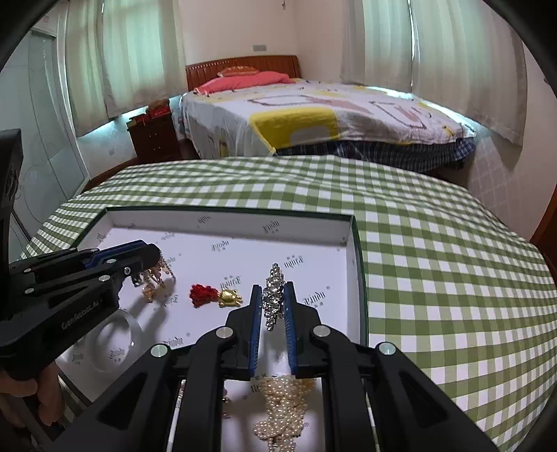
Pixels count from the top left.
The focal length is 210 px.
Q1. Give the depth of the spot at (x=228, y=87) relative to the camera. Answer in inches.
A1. 60.7 in

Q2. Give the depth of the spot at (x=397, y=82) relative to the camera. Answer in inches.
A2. 41.7 in

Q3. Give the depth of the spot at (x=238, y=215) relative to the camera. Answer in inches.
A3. 8.2 in

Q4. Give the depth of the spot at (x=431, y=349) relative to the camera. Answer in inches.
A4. 4.6 in

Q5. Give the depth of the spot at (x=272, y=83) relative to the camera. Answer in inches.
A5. 65.2 in

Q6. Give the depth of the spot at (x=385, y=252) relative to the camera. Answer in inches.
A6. 7.7 in

